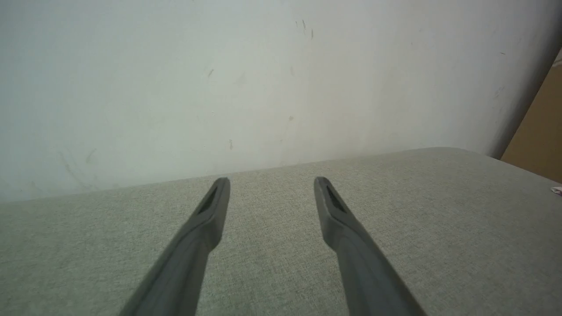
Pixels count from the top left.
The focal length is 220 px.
What's the distance to the pale wall at [263, 79] from the camera position?
A) 10 cm
B) 20 cm
C) 39 cm
Answer:
C) 39 cm
Say how far the pale wall at [263, 79] is from the spot at [506, 187].
A) 27 cm
B) 43 cm
Answer:
B) 43 cm
Given the spot at [152, 51] and the spot at [352, 138], return the one farther from the camera.
A) the spot at [152, 51]
B) the spot at [352, 138]
Answer:
B) the spot at [352, 138]
The spot at [506, 187] — depth?
A) 215 cm
B) 60 cm
C) 32 cm
D) 114 cm
Answer:
C) 32 cm
Is it the spot at [505, 226] or the spot at [488, 178] that's farther from the camera?
A) the spot at [488, 178]
B) the spot at [505, 226]
Answer:
A) the spot at [488, 178]
